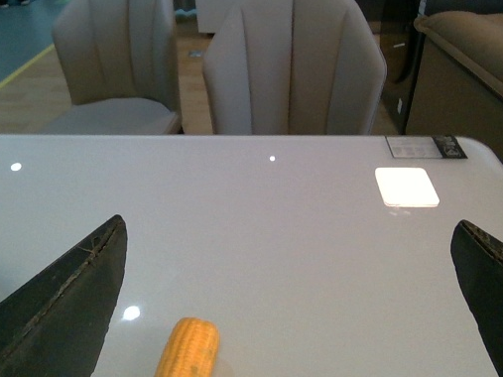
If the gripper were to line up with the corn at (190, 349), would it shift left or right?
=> I'm going with left.
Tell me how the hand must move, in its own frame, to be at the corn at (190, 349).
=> The gripper should go 6.9cm left, 28.0cm down and 14.4cm forward.
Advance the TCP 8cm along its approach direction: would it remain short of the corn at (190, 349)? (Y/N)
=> Y.
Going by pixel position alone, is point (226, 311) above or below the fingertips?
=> Point (226, 311) appears below the fingertips in the photo.
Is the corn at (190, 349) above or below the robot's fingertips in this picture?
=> In the picture, the corn at (190, 349) is below the robot's fingertips.
